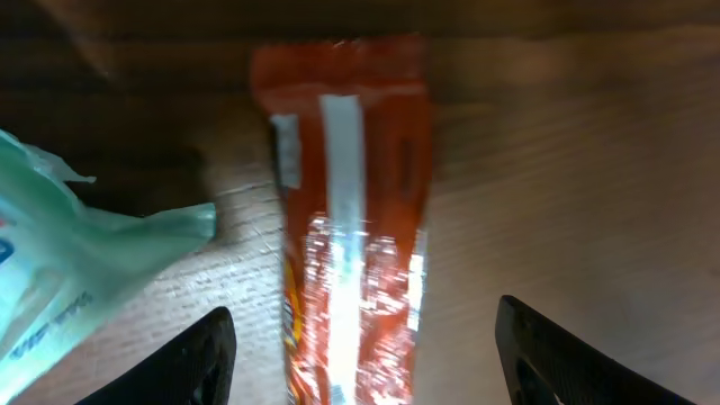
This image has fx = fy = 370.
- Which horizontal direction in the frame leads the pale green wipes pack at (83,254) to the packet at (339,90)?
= right
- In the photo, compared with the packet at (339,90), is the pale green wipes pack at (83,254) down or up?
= down
